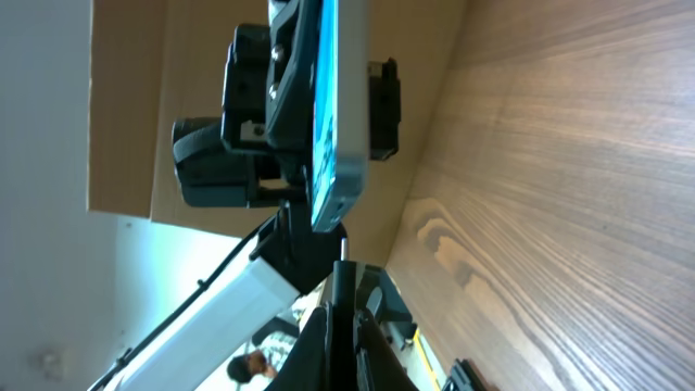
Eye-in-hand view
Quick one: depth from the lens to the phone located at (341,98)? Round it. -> Approximately 7 cm
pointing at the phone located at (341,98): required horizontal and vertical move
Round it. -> Left by 0 cm / up by 6 cm
